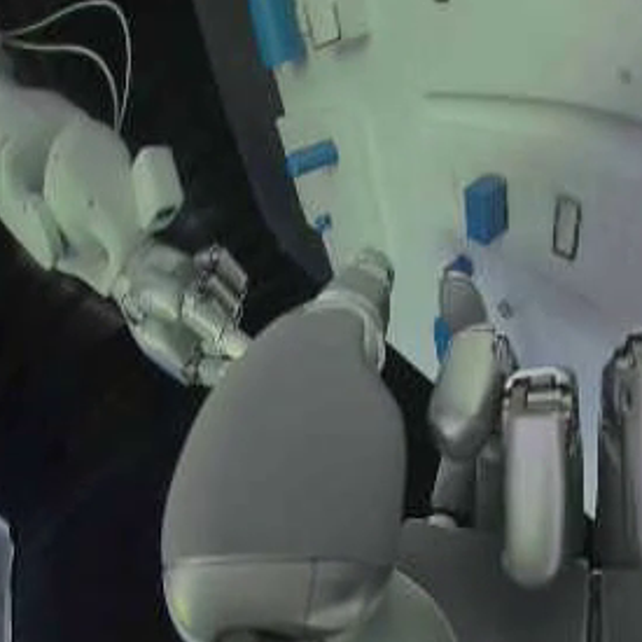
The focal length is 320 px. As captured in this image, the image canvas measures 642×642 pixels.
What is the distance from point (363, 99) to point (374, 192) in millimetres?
60

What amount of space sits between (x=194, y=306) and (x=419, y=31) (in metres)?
0.219

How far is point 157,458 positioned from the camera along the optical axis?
0.922 metres

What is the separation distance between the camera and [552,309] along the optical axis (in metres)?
0.133

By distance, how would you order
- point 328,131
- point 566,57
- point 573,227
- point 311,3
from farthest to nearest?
point 328,131, point 311,3, point 573,227, point 566,57

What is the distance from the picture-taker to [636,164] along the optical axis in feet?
0.215

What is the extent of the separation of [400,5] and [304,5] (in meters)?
0.098

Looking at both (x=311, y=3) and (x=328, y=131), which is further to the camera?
(x=328, y=131)

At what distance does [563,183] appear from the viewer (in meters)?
0.097

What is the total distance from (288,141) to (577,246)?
31.3cm

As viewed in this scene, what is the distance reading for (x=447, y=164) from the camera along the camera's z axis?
0.508ft

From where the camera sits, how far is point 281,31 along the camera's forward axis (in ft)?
0.703

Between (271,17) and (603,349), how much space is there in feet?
0.941

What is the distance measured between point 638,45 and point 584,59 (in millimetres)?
20

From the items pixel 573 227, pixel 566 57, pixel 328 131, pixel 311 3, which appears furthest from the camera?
pixel 328 131

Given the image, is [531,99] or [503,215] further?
[503,215]

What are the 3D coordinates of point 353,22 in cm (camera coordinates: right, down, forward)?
(0.9, -13.9, 15.6)

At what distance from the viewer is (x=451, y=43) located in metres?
0.114

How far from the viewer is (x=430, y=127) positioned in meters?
0.153

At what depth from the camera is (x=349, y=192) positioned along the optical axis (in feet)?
0.894

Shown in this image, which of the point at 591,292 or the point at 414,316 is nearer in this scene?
the point at 591,292

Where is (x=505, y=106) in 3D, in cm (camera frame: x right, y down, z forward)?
(7.3, -7.6, 10.7)

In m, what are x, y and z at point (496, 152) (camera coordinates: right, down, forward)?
(0.076, -0.064, 0.122)
